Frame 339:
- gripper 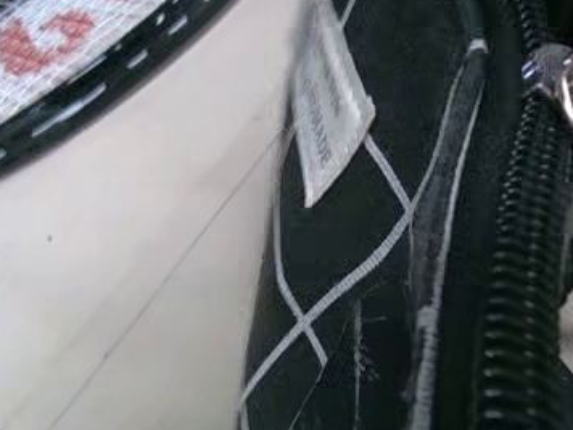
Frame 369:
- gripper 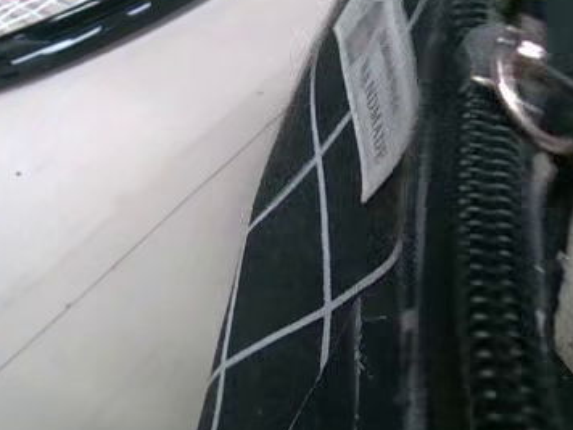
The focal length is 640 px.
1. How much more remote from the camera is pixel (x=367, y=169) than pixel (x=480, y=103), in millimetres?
about 42 mm
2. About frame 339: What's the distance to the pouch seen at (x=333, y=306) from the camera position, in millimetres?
about 116 mm
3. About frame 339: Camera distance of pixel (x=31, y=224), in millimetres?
about 285 mm
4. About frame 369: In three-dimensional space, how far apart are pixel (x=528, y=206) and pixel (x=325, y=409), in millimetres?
about 31 mm
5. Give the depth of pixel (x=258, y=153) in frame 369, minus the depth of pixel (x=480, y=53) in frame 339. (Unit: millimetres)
142 mm
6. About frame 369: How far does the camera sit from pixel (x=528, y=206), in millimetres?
about 62 mm
